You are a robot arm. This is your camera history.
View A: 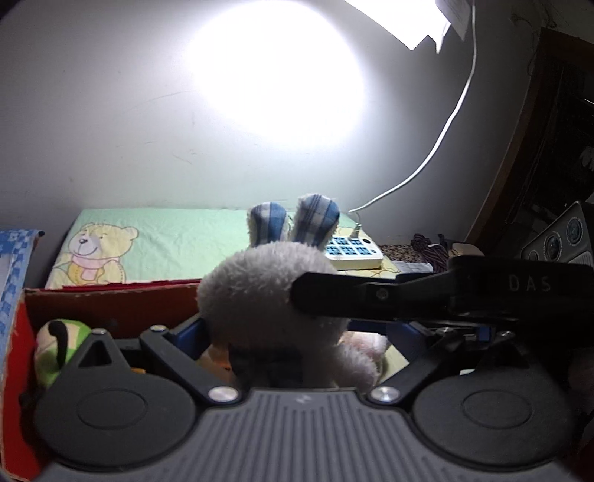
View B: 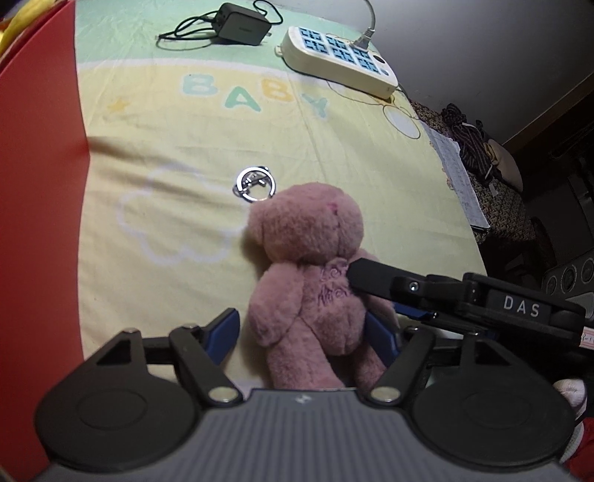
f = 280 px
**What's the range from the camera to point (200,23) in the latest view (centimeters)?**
26.3 cm

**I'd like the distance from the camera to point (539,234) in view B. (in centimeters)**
150.8 cm

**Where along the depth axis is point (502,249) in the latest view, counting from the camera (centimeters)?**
74.2 cm

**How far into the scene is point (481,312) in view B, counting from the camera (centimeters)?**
9.8 cm

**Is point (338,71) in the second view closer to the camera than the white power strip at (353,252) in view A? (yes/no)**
Yes

